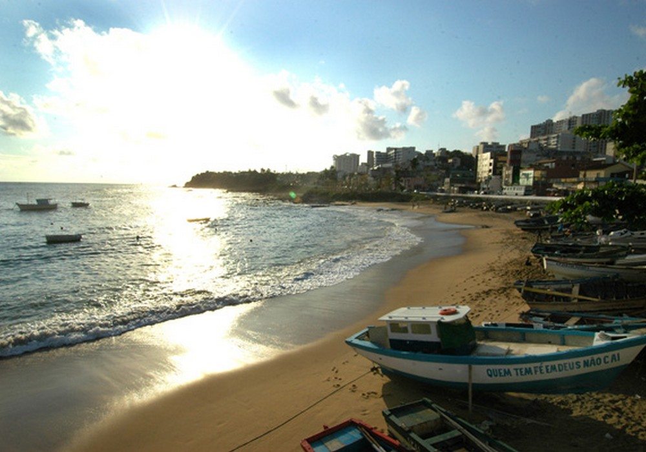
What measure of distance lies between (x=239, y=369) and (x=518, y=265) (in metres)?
16.8

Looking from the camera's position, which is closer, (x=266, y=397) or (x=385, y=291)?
(x=266, y=397)

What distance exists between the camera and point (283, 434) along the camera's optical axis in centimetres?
758

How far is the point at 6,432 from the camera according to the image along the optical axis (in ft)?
26.7

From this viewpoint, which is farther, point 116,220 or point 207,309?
point 116,220

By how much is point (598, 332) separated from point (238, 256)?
2439 cm

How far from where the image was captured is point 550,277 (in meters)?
16.9

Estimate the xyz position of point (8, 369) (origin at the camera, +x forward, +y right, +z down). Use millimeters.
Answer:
(11047, -9450, 4294)

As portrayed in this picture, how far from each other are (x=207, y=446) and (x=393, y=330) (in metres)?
4.66

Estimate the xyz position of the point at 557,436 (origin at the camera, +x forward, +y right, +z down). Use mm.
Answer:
(6605, 4202, 3784)

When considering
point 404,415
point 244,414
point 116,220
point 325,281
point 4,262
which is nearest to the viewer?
point 404,415

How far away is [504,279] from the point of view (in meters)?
17.9

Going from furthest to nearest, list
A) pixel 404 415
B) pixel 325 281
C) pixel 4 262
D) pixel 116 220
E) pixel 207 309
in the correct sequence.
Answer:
pixel 116 220
pixel 4 262
pixel 325 281
pixel 207 309
pixel 404 415

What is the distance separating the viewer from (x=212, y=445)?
747cm

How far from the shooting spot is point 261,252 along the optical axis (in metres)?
30.3

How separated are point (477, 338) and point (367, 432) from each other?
14.5 feet

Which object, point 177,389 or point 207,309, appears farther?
point 207,309

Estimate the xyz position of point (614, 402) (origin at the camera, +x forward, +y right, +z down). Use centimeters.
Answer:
(740, 586, 355)

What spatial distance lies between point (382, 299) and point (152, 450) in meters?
11.4

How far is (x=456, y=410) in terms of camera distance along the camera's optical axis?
7.68 metres

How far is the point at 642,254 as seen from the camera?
17.3m

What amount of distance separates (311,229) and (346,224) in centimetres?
757

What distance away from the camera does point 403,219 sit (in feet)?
192
